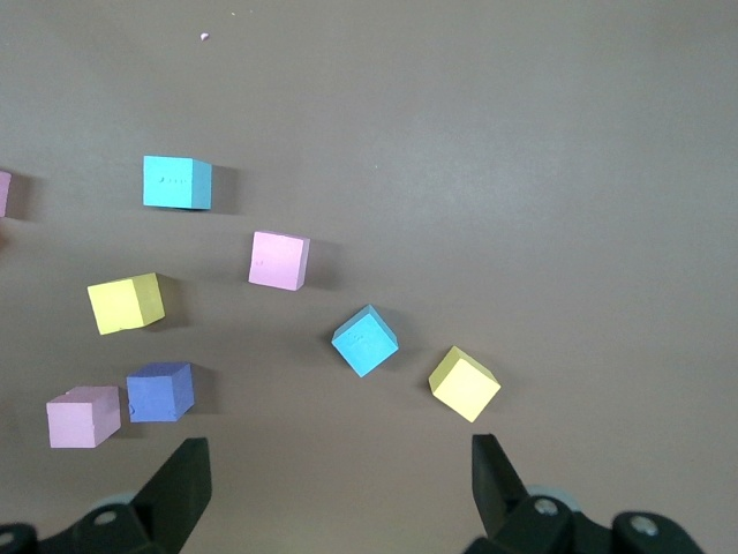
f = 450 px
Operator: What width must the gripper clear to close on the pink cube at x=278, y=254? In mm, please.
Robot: 64 millimetres
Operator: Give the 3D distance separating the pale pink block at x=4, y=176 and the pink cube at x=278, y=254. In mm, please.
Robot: 391 millimetres
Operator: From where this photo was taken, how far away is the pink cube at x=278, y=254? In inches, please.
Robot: 21.2 inches
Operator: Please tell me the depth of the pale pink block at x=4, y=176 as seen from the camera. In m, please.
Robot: 0.584 metres
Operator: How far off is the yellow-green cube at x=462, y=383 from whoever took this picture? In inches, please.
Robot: 21.9 inches
